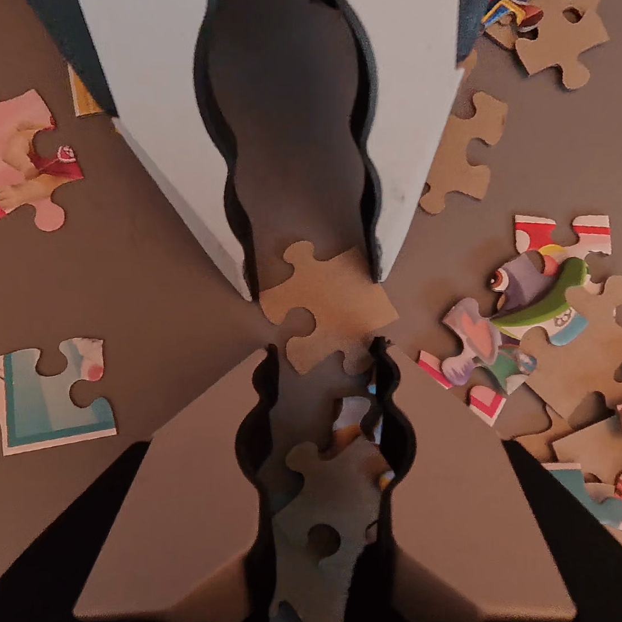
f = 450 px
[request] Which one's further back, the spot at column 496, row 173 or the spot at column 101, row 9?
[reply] The spot at column 496, row 173.
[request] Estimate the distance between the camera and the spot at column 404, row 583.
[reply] Around 64 millimetres.
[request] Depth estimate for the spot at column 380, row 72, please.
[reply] Around 112 millimetres.
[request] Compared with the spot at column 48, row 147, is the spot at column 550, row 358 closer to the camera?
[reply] Yep.
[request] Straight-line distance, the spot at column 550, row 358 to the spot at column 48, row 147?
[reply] Around 193 millimetres.
